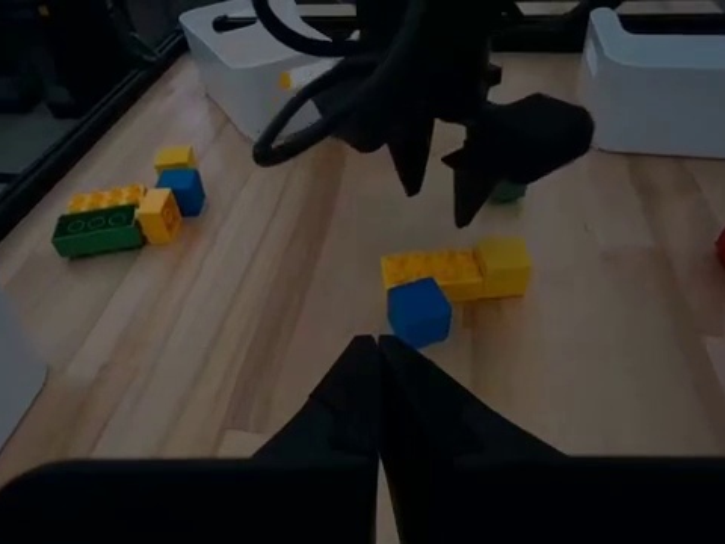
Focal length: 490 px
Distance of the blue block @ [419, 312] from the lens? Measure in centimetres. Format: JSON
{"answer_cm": 29.2}
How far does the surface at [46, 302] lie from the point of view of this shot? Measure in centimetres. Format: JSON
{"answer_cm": 34.4}
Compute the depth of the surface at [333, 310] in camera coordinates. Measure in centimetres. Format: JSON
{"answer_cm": 33.3}
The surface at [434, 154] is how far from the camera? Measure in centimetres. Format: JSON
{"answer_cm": 46.3}
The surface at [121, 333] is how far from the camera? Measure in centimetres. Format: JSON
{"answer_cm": 32.3}
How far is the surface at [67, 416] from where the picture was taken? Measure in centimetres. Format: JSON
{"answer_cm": 27.9}
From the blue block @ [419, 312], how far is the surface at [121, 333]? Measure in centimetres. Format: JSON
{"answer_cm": 20.0}
